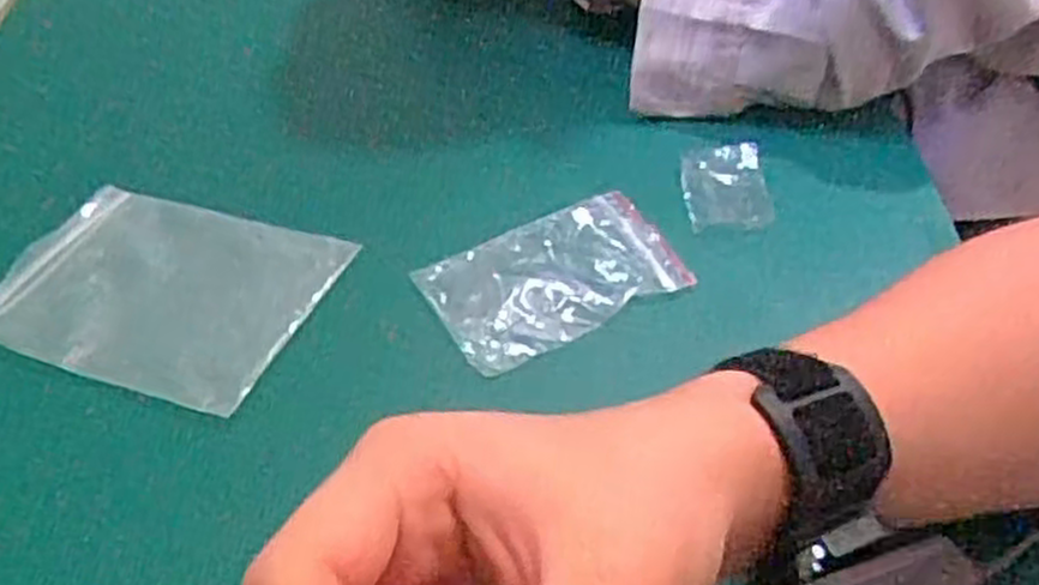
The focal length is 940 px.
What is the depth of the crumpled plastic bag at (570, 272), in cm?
45.1
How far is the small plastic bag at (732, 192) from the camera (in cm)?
48.6
